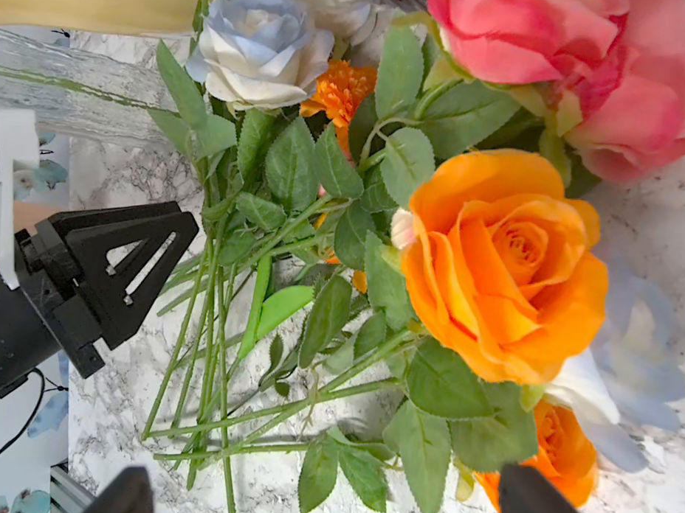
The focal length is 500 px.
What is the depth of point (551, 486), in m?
0.086
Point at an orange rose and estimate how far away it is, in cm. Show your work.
Location: (504, 274)
Edge pixels: (432, 334), (574, 199)
Apparent span = √((574 - 432)² + (334 - 199)²) = 196 px
Physical span ≈ 6.9 cm
Distance = focal length · physical span / apparent span = 500 · 6.9 / 196 = 17.6 cm
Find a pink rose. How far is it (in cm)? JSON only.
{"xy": [524, 4], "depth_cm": 17.0}
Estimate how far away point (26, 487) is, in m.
0.748
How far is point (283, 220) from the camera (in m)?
0.337
